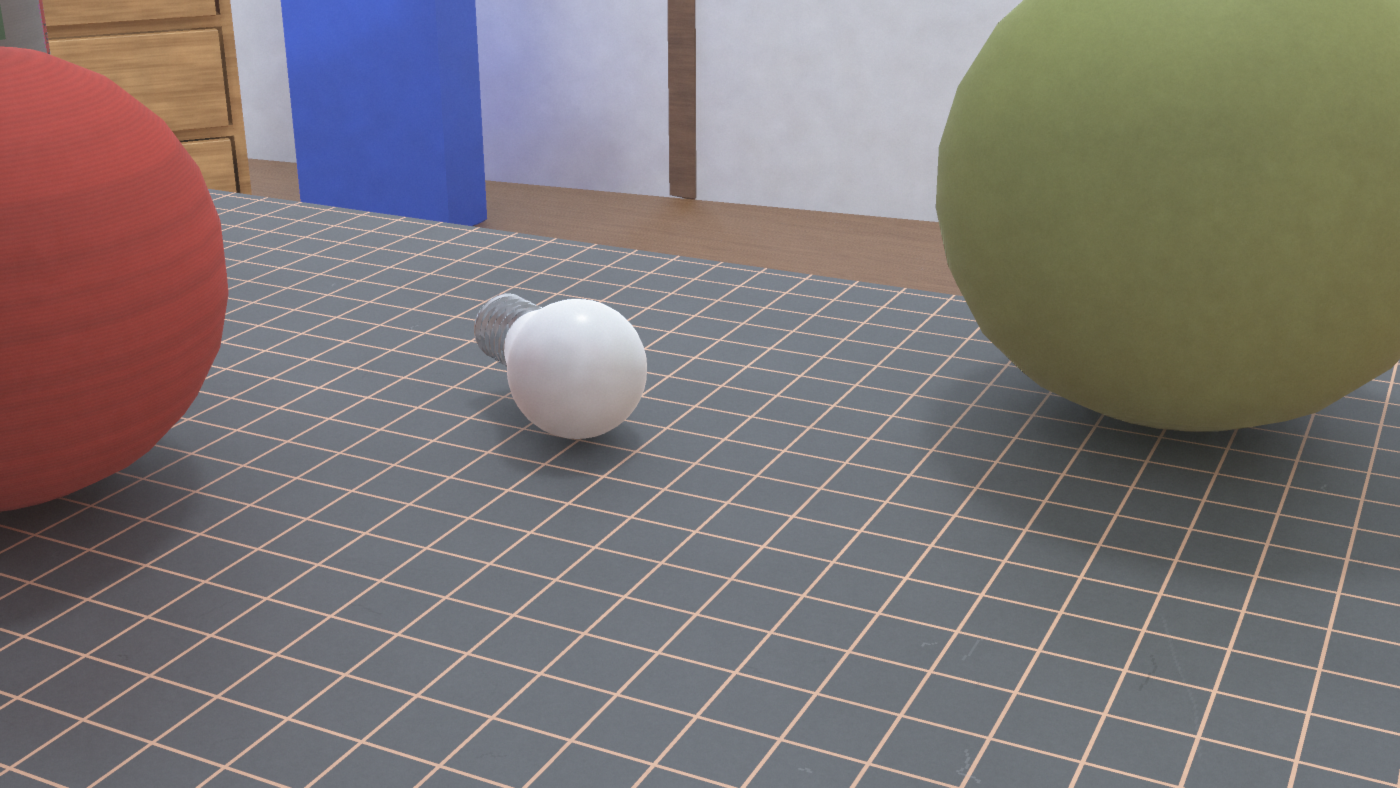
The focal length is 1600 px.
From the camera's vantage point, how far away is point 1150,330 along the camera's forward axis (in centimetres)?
22.9

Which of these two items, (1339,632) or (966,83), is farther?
(966,83)

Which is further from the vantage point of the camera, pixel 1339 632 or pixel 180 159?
pixel 180 159

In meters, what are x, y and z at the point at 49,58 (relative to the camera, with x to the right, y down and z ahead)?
(-0.092, -0.047, 0.225)

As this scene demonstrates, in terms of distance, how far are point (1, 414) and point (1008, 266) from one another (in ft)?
0.467

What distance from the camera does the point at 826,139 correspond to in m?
2.939

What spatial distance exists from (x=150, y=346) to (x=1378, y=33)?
0.577 ft

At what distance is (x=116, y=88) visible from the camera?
0.750 feet

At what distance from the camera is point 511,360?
25.3 cm

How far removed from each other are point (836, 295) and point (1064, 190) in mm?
103

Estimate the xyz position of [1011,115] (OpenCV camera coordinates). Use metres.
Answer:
(0.046, -0.041, 0.236)

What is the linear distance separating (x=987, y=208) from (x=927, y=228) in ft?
8.793

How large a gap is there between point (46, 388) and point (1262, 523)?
169mm

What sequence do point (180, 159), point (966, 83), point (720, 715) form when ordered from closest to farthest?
point (720, 715) → point (180, 159) → point (966, 83)

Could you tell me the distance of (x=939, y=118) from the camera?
2.853 meters

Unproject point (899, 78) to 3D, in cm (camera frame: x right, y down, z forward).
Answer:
(35.6, -56.4, 285.2)

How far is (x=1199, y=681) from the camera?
19.1cm

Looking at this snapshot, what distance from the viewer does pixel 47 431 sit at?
21.2 centimetres

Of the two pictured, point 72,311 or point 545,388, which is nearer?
point 72,311

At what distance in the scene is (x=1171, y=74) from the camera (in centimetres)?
22.1

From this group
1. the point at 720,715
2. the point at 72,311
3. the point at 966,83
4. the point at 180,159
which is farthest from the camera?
the point at 966,83

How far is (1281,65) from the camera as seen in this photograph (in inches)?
8.60

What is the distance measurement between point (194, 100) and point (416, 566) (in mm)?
1745
